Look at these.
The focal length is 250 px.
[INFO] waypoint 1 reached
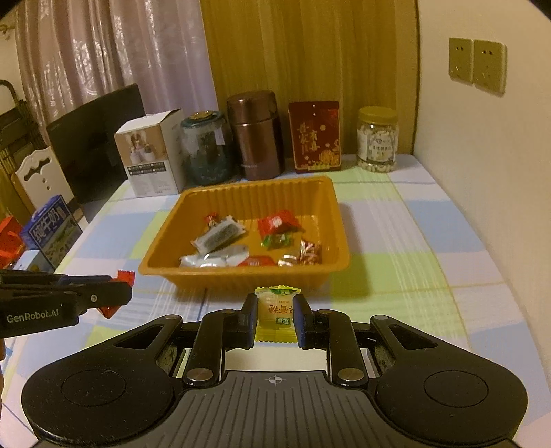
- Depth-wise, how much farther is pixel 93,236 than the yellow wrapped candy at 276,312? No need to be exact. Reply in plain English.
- Along the viewing axis, pixel 93,236 lies beyond the yellow wrapped candy at 276,312 by 36cm.
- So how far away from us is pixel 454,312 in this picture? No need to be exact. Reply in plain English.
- The range from the camera to pixel 454,312 is 27cm.
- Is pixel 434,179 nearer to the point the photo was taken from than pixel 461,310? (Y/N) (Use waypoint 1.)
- N
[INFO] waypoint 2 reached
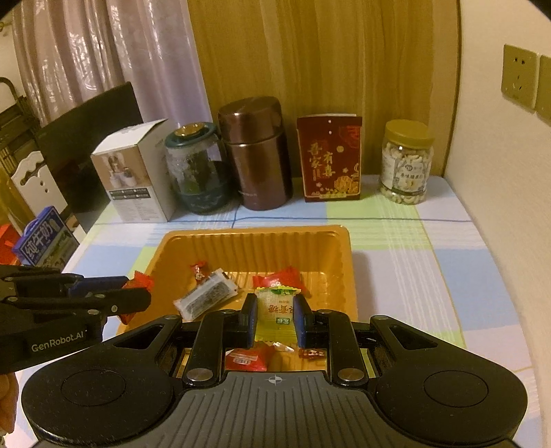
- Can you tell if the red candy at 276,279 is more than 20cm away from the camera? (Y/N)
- Y
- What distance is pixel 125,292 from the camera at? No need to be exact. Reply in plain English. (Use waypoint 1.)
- The picture puts pixel 125,292 at a depth of 16cm.
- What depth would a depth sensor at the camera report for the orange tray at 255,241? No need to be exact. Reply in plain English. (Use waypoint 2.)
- The orange tray at 255,241 lies at roughly 35cm from the camera.
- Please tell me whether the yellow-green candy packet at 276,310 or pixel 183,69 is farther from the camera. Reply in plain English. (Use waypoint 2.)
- Given the yellow-green candy packet at 276,310 and pixel 183,69, the farther one from the lens is pixel 183,69.
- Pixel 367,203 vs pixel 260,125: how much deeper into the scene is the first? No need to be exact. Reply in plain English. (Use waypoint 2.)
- The camera's distance to pixel 367,203 is greater than its distance to pixel 260,125 by 8cm.
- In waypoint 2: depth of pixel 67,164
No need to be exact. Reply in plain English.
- By my estimate, pixel 67,164 is 63cm from the camera.
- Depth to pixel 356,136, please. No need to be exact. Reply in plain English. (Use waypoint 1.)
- The z-distance from the camera to pixel 356,136 is 59cm.
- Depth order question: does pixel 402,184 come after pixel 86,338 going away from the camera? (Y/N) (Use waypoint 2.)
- Y
